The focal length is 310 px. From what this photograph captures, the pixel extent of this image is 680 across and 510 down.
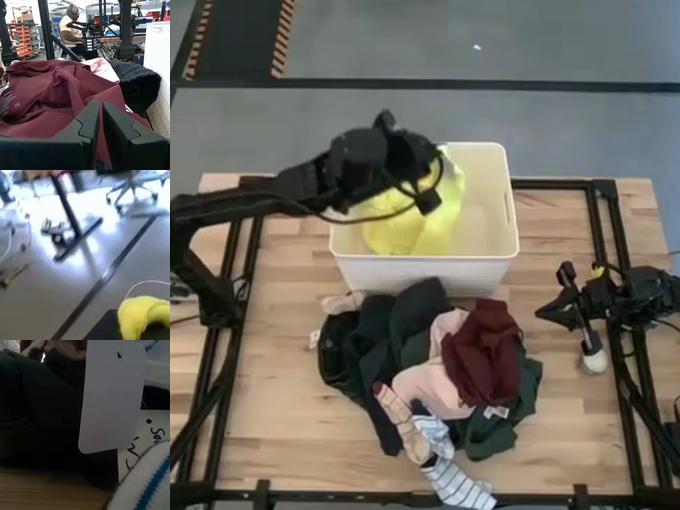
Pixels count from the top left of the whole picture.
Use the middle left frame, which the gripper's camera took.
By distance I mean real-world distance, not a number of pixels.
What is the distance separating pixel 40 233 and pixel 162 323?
3.438 m

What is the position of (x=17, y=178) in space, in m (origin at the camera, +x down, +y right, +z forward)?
(-0.641, -0.563, 2.654)

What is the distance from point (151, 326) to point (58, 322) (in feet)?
6.485

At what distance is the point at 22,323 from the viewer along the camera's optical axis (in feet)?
7.050

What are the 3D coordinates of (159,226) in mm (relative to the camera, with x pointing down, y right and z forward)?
(-240, 622, 2621)

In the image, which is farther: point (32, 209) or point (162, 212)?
point (32, 209)

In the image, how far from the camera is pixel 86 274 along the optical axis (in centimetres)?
239.9

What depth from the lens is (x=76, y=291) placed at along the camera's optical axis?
225.0 cm

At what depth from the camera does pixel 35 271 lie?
2772 millimetres

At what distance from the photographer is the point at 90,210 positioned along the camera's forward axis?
3437 millimetres

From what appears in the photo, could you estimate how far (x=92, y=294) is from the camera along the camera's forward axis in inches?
84.10

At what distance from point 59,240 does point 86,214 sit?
53.4cm

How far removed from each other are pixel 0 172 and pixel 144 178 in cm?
201.6

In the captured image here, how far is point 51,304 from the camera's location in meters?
2.231

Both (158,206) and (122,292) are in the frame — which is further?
(158,206)

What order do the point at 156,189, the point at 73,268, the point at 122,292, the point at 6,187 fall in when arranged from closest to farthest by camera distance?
1. the point at 122,292
2. the point at 73,268
3. the point at 156,189
4. the point at 6,187

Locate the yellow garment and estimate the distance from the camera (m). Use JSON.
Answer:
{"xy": [134, 324], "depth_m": 0.089}

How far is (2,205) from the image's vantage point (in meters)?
4.461
